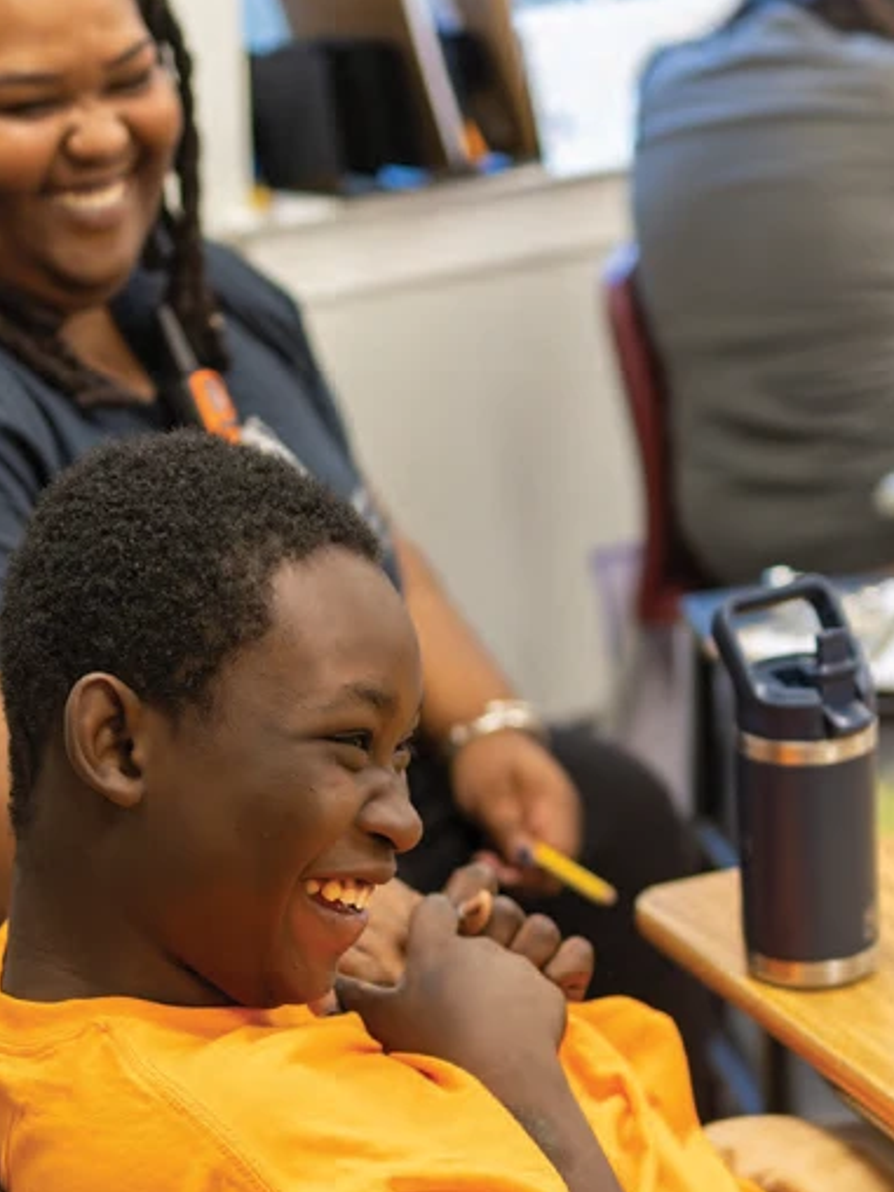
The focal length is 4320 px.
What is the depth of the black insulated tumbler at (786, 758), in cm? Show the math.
Opposite edges: (791, 576), (832, 987)
Actual span ≈ 22.6 cm
Span in pixels = √((832 − 791)² + (987 − 576)²) = 413 px
Depth = focal length × actual span ÷ span in pixels = 4320 × 22.6 ÷ 413 = 236.4 cm
